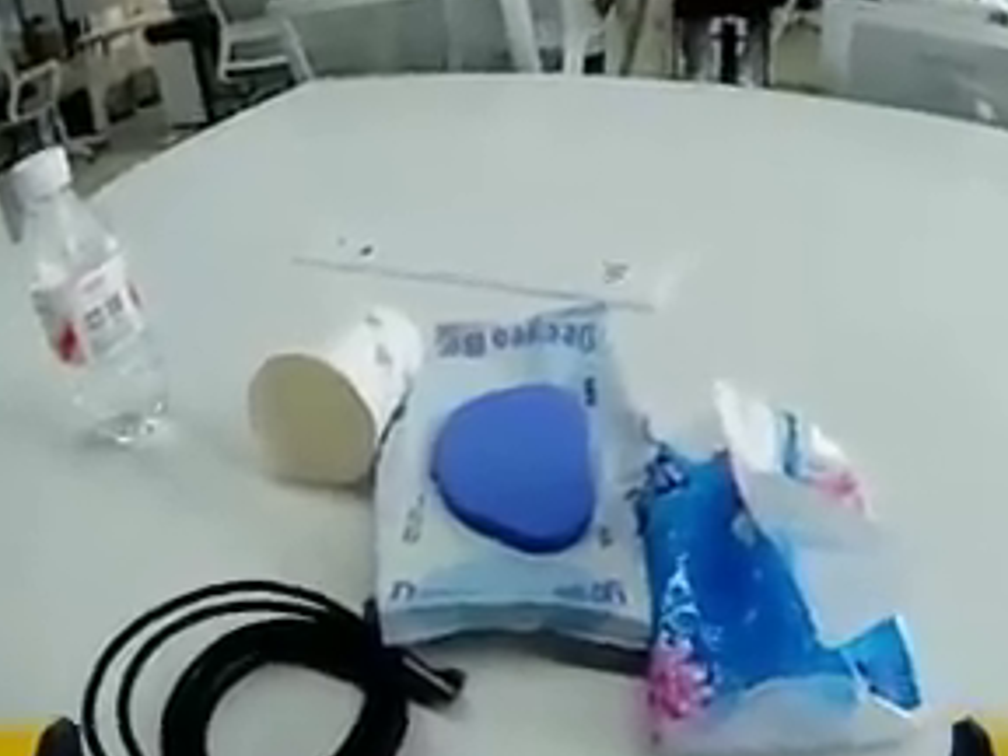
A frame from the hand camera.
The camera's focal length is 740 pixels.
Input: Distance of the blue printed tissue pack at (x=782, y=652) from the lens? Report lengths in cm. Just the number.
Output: 22
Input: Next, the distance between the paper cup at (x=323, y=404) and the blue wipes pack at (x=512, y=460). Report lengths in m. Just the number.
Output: 0.09
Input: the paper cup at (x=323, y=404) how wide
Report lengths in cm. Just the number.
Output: 7
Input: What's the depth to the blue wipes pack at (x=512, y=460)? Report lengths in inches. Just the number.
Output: 14
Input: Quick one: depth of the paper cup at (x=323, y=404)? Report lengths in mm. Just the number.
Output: 348
